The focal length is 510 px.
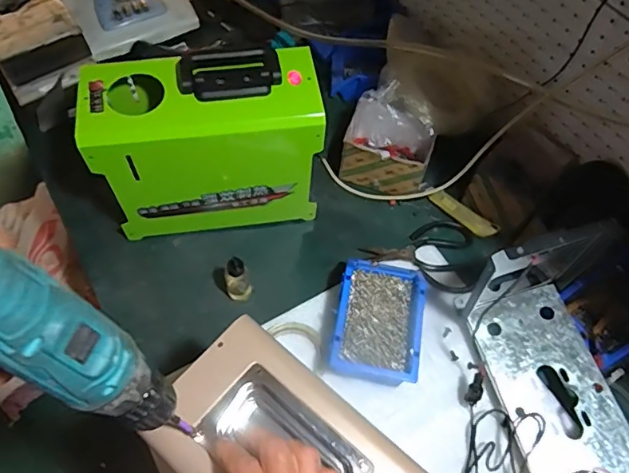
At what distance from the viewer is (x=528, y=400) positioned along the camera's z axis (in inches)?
26.08

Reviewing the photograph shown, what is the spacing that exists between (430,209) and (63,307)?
692mm

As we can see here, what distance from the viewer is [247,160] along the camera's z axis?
84.5 centimetres

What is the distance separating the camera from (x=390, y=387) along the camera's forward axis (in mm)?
711

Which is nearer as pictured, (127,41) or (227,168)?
(227,168)

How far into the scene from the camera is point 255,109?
648mm

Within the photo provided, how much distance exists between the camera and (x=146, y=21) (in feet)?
3.25

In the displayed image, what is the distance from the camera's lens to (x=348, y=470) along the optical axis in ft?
1.37

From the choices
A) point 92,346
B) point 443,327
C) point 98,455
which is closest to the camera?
point 92,346

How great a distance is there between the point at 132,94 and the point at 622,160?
717mm

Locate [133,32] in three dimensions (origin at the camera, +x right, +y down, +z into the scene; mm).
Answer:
(-348, -393, 982)

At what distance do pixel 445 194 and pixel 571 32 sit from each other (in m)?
0.30

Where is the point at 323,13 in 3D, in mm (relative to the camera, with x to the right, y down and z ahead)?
(19, -452, 1036)

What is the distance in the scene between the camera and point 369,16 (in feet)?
3.44

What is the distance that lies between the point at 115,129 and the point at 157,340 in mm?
304

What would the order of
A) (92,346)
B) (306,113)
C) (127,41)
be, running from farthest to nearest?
(127,41)
(306,113)
(92,346)

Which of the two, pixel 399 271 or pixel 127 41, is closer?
pixel 399 271

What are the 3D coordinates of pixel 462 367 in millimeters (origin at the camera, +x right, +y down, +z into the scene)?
(211, 186, 725)

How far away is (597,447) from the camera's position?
0.62 metres

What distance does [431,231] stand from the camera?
0.85 m

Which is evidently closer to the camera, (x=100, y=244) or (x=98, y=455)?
(x=100, y=244)

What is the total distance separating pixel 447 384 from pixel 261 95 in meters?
0.47

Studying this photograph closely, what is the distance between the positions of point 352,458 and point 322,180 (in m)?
0.55
